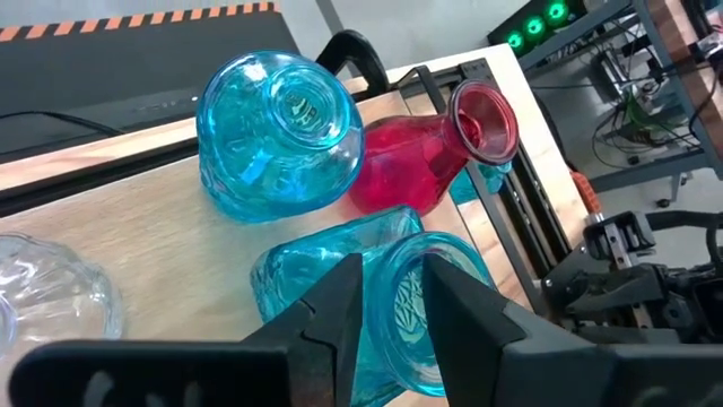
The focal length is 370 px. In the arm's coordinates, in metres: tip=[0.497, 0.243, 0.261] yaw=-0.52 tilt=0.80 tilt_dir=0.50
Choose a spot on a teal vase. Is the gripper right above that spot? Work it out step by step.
Teal vase: pixel (373, 300)
Going straight down, the gripper lands at: (397, 270)
Gap right in the image ~ -0.007 m
Gap up in the image ~ -0.010 m
Image right, in the arm's axes = (cos(yaw), sin(yaw)) = (cos(-0.52), sin(-0.52)) = (0.868, -0.497)
Image up, in the arm's axes = (-sin(yaw), cos(yaw)) = (0.497, 0.868)
Move = gap right * image right + gap up * image up = -0.007 * (0.868, -0.497) + (-0.010) * (0.497, 0.868) = (-0.011, -0.005) m
Target = tip + move = (0.497, 0.243) + (-0.011, -0.005) = (0.486, 0.238) m
Distance to move = sqrt((-0.011)**2 + (-0.005)**2) = 0.012 m
Lined up (within 0.02 m)? 0.012 < 0.02, so yes
